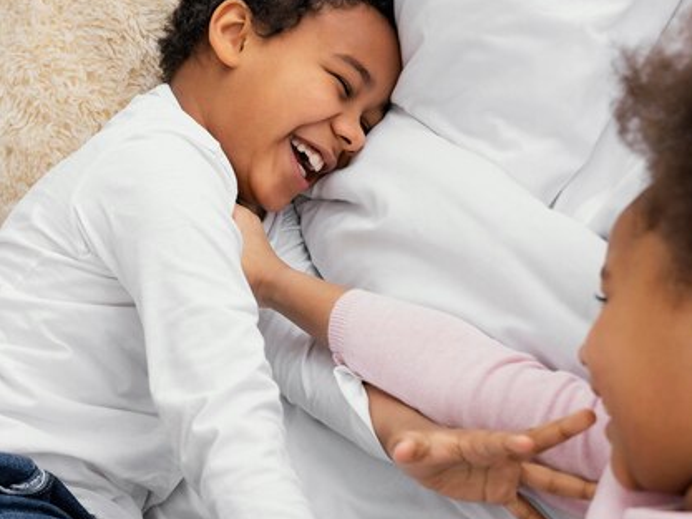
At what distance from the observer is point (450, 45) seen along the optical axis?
1.16 m

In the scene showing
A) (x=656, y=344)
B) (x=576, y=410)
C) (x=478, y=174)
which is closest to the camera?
(x=656, y=344)

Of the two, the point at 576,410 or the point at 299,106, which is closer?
the point at 576,410

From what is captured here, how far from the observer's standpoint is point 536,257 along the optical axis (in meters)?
1.02

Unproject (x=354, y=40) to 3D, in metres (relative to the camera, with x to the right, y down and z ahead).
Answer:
(0.01, -0.22, 1.22)

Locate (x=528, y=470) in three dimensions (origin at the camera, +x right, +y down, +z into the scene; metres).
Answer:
(0.14, 0.16, 0.95)

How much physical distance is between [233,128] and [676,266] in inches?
22.7

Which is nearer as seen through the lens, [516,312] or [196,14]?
[516,312]

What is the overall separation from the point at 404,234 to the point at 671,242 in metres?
0.41

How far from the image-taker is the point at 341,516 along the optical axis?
110 cm

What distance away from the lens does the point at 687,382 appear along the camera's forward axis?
75 centimetres

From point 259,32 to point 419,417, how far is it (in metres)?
0.44

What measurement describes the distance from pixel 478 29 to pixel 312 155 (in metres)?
0.20

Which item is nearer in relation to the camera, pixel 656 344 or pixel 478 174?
pixel 656 344

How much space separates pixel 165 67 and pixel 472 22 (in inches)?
13.4

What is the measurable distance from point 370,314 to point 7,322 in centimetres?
33

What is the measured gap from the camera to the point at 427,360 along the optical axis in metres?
1.03

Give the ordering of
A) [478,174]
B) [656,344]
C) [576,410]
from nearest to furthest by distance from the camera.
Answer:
[656,344] < [576,410] < [478,174]

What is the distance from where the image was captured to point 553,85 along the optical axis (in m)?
1.11

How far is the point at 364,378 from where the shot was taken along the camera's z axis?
1.07m

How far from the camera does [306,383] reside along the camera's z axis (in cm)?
113

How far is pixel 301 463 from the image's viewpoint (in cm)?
114

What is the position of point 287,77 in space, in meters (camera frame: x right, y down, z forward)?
(-0.06, -0.18, 1.19)
